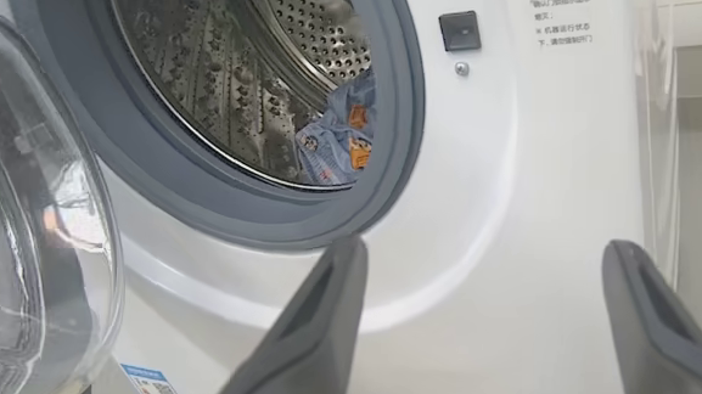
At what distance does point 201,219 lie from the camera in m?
0.522

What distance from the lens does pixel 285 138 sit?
71.6cm

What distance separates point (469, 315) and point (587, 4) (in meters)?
0.237

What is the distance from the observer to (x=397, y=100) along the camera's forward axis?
0.365 m

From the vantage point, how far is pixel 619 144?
0.295 meters

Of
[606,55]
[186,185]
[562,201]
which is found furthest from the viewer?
[186,185]

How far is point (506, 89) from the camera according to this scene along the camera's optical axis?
0.325 meters

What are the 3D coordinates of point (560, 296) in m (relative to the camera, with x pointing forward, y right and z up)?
(0.372, 0.135, -0.065)

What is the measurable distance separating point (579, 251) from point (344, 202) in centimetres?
17.1

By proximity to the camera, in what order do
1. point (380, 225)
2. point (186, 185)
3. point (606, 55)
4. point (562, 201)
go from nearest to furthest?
point (606, 55)
point (562, 201)
point (380, 225)
point (186, 185)

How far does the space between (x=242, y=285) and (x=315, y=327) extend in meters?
0.478

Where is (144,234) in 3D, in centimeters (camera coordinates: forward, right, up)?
(56.6, -17.7, -3.2)

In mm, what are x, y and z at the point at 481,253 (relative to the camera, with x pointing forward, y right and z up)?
(384, 85, -38)

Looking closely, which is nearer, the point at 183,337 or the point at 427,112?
the point at 427,112

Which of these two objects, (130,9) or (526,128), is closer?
(526,128)

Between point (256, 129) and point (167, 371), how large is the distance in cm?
27.4

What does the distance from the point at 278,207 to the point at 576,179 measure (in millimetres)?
276

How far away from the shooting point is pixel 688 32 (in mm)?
994

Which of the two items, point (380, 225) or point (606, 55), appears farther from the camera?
point (380, 225)

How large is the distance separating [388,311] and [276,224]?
0.113m

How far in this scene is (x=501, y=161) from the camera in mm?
352

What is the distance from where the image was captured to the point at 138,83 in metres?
0.551

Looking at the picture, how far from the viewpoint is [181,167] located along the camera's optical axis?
1.777ft
